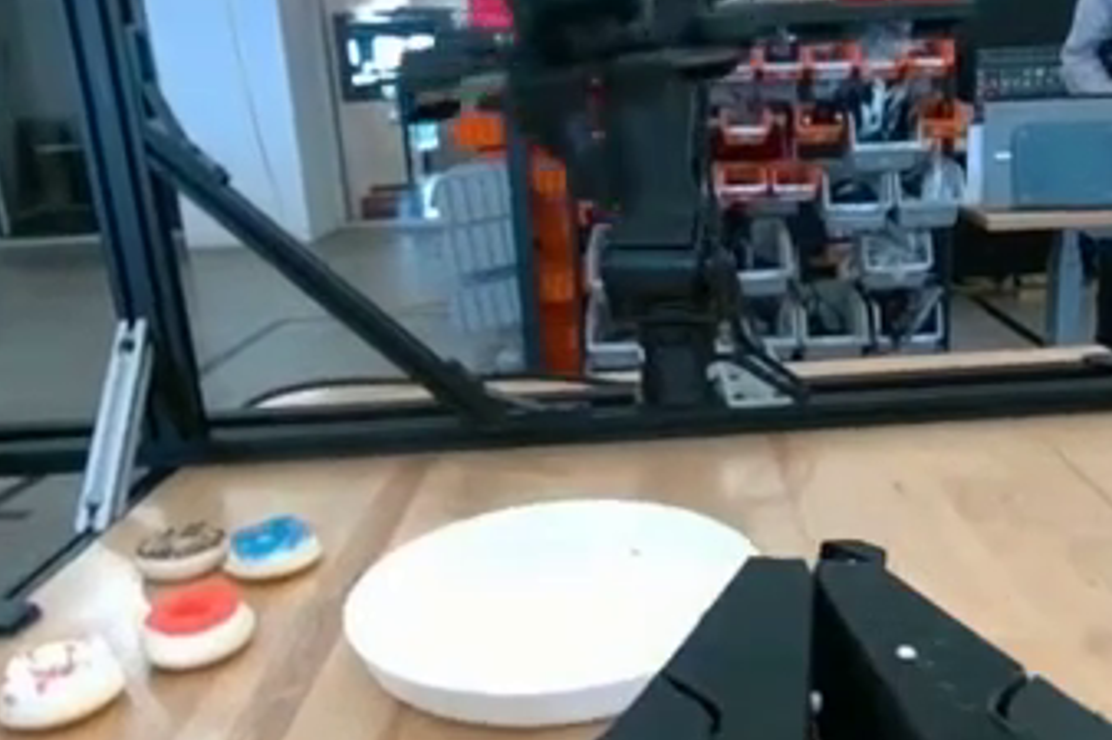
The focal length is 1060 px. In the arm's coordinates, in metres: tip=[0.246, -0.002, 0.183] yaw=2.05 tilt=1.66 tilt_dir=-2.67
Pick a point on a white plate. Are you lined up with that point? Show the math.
White plate: pixel (518, 619)
Going straight down, the gripper lands: below the picture
Error right in the picture ~ -0.105 m
Error up in the picture ~ 0.359 m
Picture right, in the arm's axes = (cos(yaw), sin(yaw)) = (cos(2.05), sin(2.05)) = (-0.461, 0.887)
Picture up, in the arm's axes = (-sin(yaw), cos(yaw)) = (-0.887, -0.461)
Move = error right * picture right + error up * picture up = -0.105 * (-0.461, 0.887) + 0.359 * (-0.887, -0.461) = (-0.270, -0.259) m
Goal = tip + move = (0.246, -0.002) + (-0.270, -0.259) = (-0.024, -0.261) m
Length of the move = sqrt((-0.270)**2 + (-0.259)**2) = 0.374 m
Lined up (within 0.02 m)? 0.374 >= 0.02, so no
